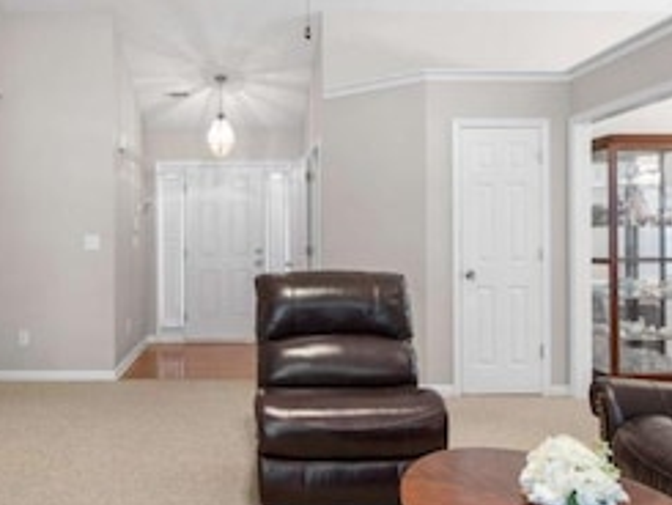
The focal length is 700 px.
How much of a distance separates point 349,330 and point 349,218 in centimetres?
204

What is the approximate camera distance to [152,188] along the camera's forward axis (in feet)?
26.4

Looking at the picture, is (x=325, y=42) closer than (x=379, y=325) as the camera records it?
No

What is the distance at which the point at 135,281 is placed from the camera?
6.80 metres

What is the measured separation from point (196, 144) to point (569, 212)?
14.9ft

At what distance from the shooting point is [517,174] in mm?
5441

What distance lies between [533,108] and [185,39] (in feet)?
9.98

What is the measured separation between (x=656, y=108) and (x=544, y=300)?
1781 mm

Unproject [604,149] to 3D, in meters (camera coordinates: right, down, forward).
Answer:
(1.98, -0.81, 5.62)

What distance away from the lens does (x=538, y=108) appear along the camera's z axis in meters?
5.42

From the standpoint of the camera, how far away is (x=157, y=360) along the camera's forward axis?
668 cm

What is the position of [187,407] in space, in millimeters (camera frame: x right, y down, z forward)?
(-1062, 1061, 4872)

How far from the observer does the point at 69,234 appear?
5.50 metres

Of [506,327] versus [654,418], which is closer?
[654,418]

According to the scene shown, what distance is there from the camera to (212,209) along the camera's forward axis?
8.31 metres

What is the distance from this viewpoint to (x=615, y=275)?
564 cm

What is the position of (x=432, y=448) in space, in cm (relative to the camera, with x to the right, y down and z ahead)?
(37, 81, 311)

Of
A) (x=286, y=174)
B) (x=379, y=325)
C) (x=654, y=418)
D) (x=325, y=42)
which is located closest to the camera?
(x=654, y=418)

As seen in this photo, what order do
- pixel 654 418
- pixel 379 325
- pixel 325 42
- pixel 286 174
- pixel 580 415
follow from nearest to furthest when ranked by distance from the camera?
pixel 654 418 → pixel 379 325 → pixel 580 415 → pixel 325 42 → pixel 286 174

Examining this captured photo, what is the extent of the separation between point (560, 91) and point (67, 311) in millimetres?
4192

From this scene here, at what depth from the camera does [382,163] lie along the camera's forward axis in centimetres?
551

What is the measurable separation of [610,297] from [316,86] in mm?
2902

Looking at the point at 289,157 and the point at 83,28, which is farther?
the point at 289,157
